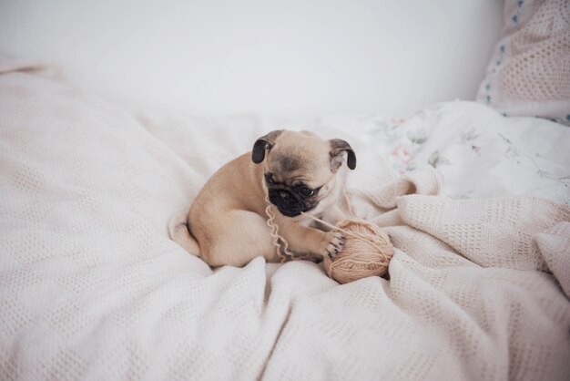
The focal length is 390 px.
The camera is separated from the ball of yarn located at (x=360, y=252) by 431mm.
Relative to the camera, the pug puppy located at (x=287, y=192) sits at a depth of 470mm.
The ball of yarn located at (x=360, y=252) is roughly 76mm across.
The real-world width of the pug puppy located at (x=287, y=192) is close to 148mm.
